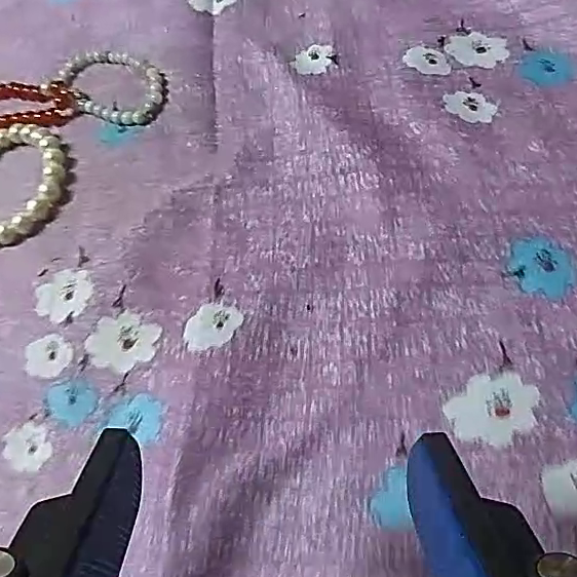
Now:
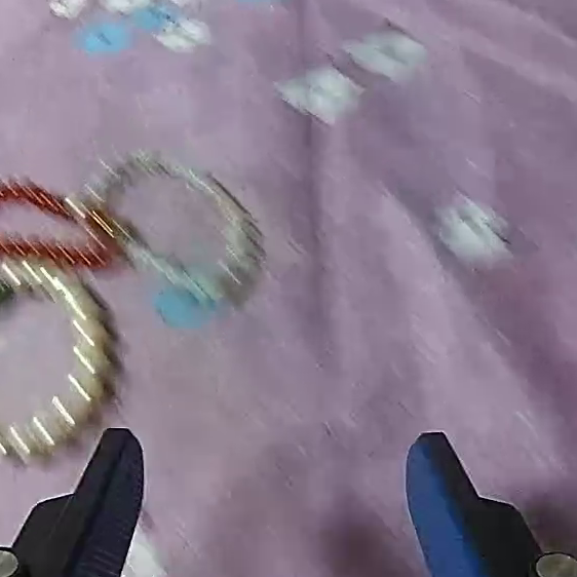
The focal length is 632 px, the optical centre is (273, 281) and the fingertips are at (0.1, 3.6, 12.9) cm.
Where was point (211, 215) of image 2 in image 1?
[140, 79]
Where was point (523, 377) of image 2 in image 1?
[348, 136]
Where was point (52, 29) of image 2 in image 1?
out of view
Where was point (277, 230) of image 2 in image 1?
[184, 80]
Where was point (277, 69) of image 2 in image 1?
out of view
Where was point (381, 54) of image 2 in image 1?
out of view
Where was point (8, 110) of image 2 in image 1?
out of view
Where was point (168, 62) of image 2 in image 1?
out of view
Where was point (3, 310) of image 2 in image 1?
out of view
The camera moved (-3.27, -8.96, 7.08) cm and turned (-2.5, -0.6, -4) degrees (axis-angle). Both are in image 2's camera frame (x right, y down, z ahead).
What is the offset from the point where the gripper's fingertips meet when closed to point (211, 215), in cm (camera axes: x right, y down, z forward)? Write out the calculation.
In image 1: (140, 79)
Lens distortion: too large to triangulate
Depth ≈ 20.9 cm
Right of the camera = (x - centre x) · depth / focal length = (211 - 273) · 20.9 / 632 = -2.1 cm
Down from the camera = (y - centre y) · depth / focal length = (215 - 281) · 20.9 / 632 = -2.2 cm
Offset = (right, down, depth) - fingertips = (-2.1, -2.2, 20.9) - (0.1, 3.6, 12.9) = (-2.2, -5.8, 8.0) cm
Would the fingertips close on that exact spot? no
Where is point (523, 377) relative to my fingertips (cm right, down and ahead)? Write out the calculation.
In image 1: (348, 136)
Lens distortion: large, but it has little effect on this depth
Corrected for the turn = (348, 136) rotated by (2.5, 0.6, 4) degrees = (367, 112)
Disparity in y = 112 - 377 = -265 px
Pixels from centre = 112 - 281 = -169 px
Depth = (focal length · move down - pixels from centre · move ahead) / disparity = (632 · (-8.96) - (-169) · 7.08) / (-265) = (-5662.72 - (-1196.52)) / (-265) = -4466.2 / (-265) = 16.9 cm
Right of the camera ≈ 7.1 cm
Down from the camera ≈ 2.7 cm
Offset = (right, down, depth) - fingertips = (7.1, 2.7, 16.9) - (0.1, 3.6, 12.9) = (7.0, -0.9, 4.0) cm
Would the fingertips close on that exact spot? no
